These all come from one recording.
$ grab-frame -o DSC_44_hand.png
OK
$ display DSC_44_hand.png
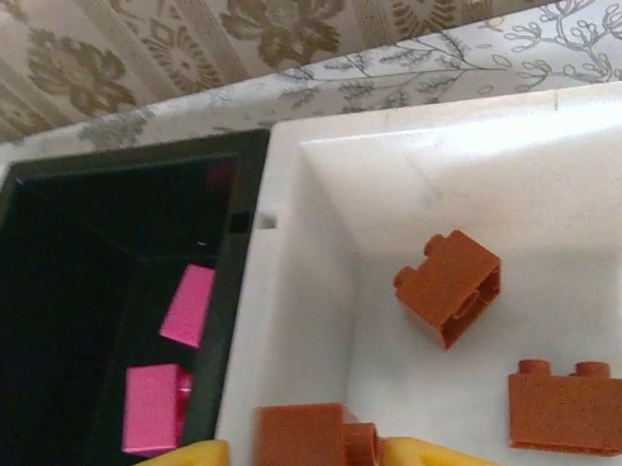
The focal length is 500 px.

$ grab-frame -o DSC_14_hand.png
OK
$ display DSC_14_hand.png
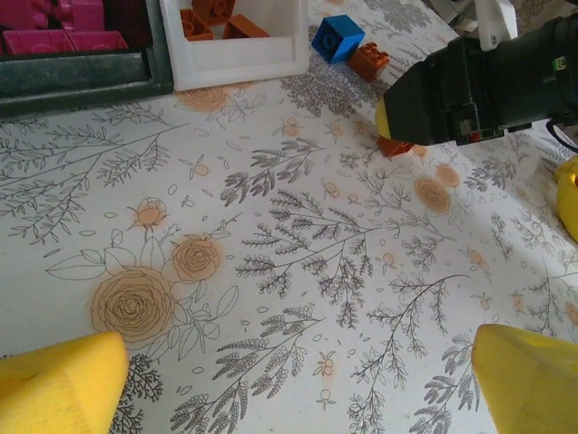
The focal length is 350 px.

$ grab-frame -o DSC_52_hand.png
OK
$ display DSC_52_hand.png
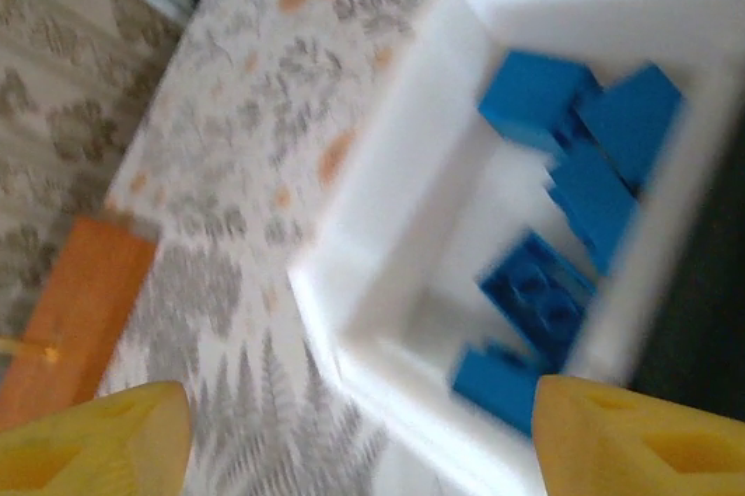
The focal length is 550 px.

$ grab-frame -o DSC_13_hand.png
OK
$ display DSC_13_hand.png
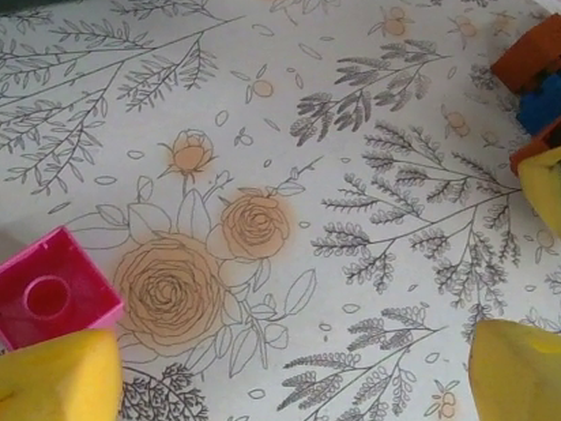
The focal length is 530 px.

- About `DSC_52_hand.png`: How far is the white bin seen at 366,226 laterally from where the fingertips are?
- 0.4 centimetres to the right
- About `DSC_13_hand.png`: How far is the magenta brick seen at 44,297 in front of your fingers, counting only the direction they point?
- about 5.2 centimetres
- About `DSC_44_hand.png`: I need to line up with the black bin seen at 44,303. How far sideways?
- 10.8 centimetres to the left
